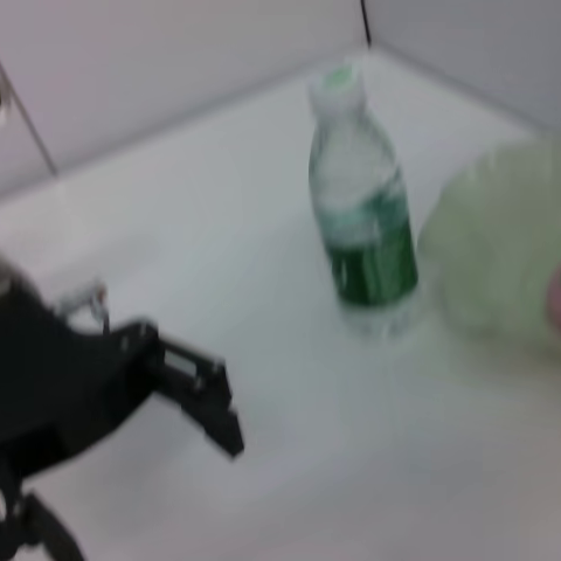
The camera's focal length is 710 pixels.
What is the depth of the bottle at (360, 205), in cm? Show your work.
Actual size ≈ 15.4 cm
Edge pixels: (323, 74), (389, 304)
Size in pixels = √((389 − 323)² + (304 − 74)²) = 239 px
Depth = focal length × actual size ÷ size in pixels = 710 × 15.4 ÷ 239 = 45.7 cm
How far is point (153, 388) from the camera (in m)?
0.409
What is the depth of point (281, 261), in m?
0.589
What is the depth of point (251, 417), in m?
0.463
